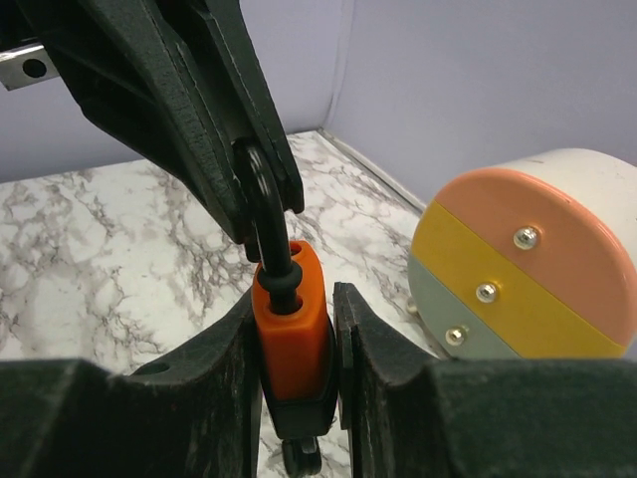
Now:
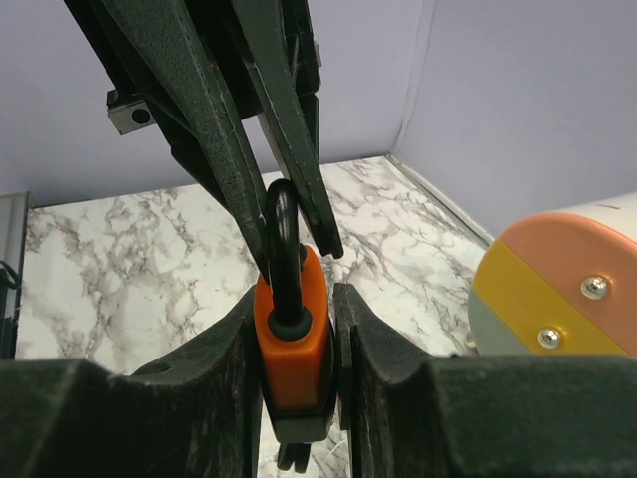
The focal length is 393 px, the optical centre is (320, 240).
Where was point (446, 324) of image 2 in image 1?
[387, 291]
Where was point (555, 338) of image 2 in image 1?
[492, 291]
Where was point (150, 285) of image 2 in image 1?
[65, 276]
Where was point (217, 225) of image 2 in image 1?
[141, 207]
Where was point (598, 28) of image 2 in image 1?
out of view
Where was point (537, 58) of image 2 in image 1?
[460, 24]
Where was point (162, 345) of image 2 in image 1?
[83, 340]
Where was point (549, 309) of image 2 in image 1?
[485, 264]
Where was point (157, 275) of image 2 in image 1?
[73, 264]
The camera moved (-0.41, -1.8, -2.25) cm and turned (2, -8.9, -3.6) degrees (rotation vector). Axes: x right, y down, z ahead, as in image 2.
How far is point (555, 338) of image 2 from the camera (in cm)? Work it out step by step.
In image 1: (492, 291)
Lens distortion: small
Corrected for the turn = (492, 291) rotated by (-2, 8.9, 3.6) degrees = (568, 324)
Parallax in y = 324 - 338 = -14 px
Pixels from centre = 324 - 240 = 84 px
Depth = (focal length * move down - pixels from centre * move ahead) / parallax = (393 * (-1.8) - 84 * (-2.25)) / (-14) = (-707.4 - (-189)) / (-14) = -518.4 / (-14) = 37.0 cm
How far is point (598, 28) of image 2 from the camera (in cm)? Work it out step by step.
In image 1: out of view, so can't triangulate
Estimated depth: about 50.0 cm
